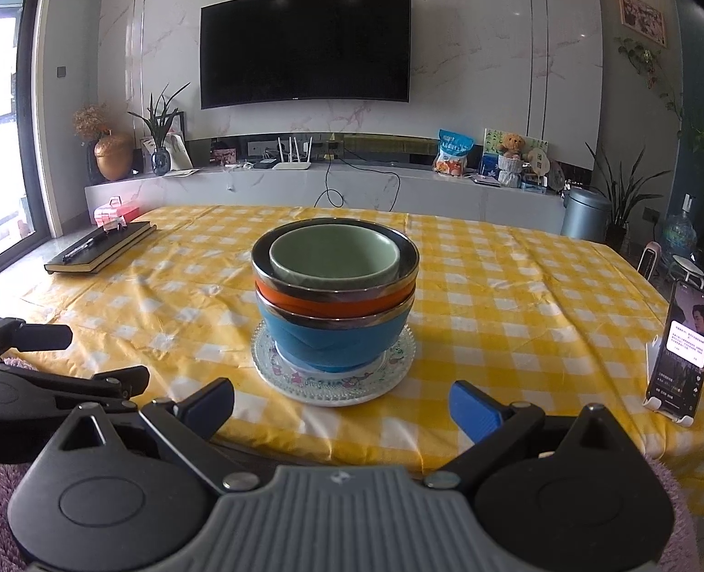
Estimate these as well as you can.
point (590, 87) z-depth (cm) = 142
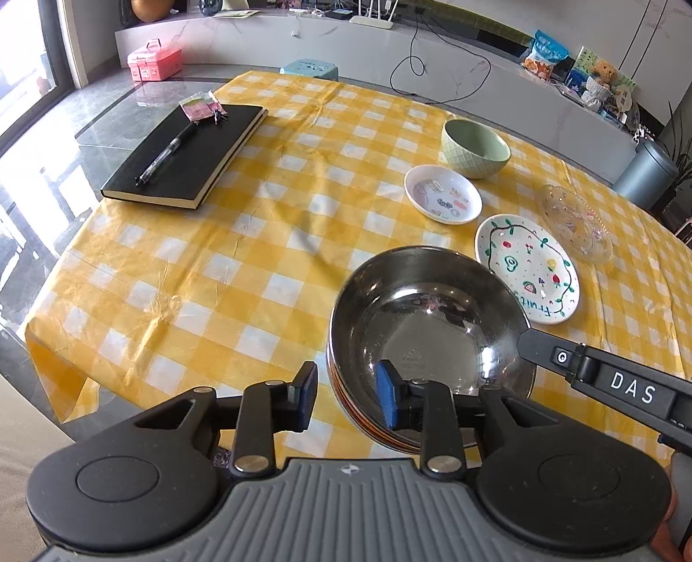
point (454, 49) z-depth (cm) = 112
